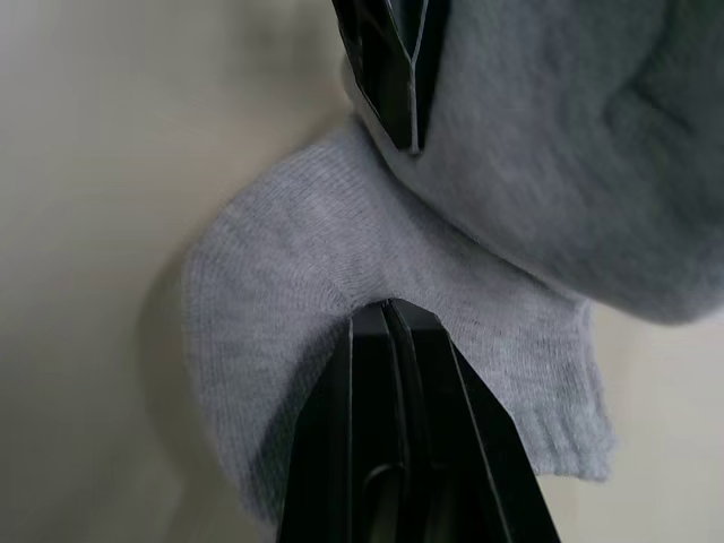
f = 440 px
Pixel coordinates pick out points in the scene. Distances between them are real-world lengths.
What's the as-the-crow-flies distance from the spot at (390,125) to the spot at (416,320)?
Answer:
approximately 36 millimetres
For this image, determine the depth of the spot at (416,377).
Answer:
approximately 66 millimetres
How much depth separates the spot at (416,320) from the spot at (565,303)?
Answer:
approximately 39 millimetres
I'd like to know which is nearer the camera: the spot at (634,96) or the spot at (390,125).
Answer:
the spot at (634,96)
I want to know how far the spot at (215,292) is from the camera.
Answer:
approximately 77 millimetres
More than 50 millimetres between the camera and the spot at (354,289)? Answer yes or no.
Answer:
yes
